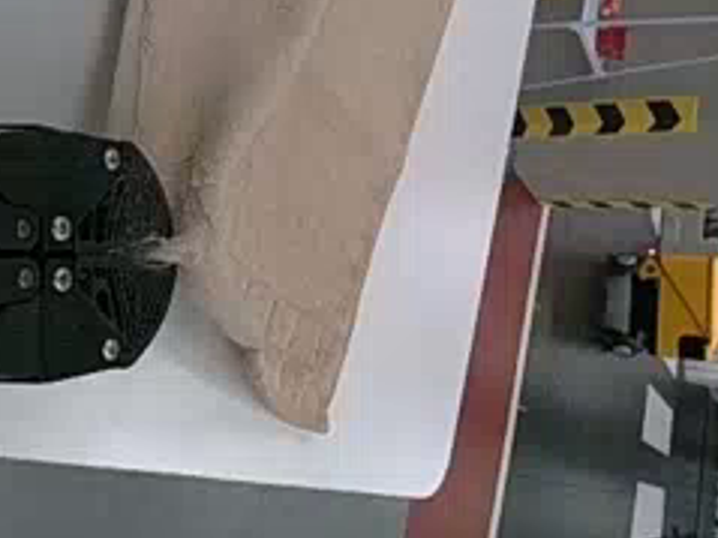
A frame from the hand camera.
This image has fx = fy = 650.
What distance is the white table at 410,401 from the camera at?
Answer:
About 22.6in
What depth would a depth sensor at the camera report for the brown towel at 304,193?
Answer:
About 17.0in
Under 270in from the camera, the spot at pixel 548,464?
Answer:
Yes
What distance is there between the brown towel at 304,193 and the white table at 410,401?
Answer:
About 9.1in
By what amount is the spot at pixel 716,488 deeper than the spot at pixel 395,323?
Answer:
About 482.3in
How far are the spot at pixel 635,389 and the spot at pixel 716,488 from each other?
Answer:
About 356.8in
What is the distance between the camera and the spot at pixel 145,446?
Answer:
About 13.7in
